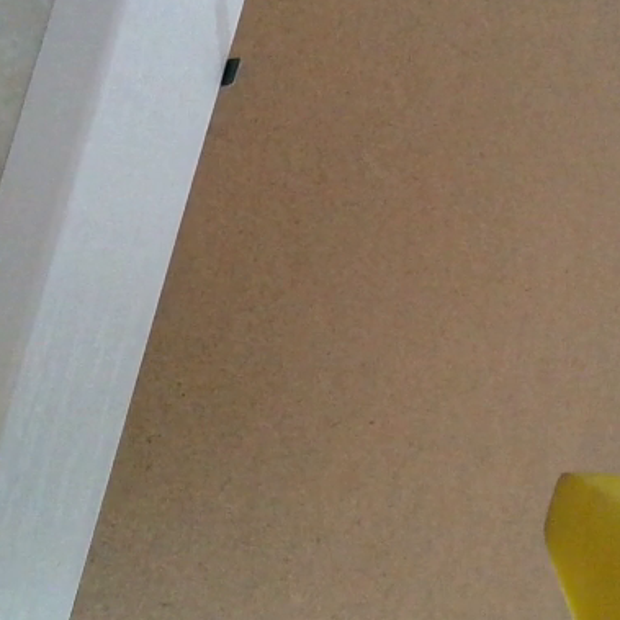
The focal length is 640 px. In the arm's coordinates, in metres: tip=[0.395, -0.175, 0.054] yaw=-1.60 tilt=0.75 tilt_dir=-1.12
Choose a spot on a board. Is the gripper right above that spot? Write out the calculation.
Board: at (444, 280)
Spot straight below the gripper: (110, 438)
Error right in the image ≈ 0.100 m
Error up in the image ≈ 0.020 m
Image right, in the arm's axes = (cos(yaw), sin(yaw)) = (cos(-1.60), sin(-1.60)) = (-0.029, -1.000)
Image up, in the arm's axes = (-sin(yaw), cos(yaw)) = (1.000, -0.029)
Move = error right × image right + error up × image up = 0.100 × (-0.029, -1.000) + 0.020 × (1.000, -0.029) = (0.017, -0.101) m
New position = tip + move = (0.395, -0.175) + (0.017, -0.101) = (0.412, -0.276) m
Length of the move = √(0.017² + (-0.101)²) = 0.102 m
Lined up (within 0.02 m)? 0.102 ≥ 0.02, so no
